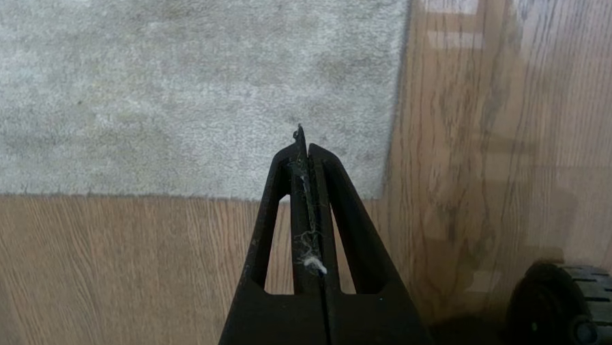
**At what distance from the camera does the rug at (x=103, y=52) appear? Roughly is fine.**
0.43 m

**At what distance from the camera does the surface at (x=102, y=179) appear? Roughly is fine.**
0.49 m

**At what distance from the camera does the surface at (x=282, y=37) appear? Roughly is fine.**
0.44 m

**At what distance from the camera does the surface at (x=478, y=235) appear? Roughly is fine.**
0.55 m

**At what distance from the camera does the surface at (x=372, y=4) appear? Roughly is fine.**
0.43 m

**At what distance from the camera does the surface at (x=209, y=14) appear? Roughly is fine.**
0.43 m

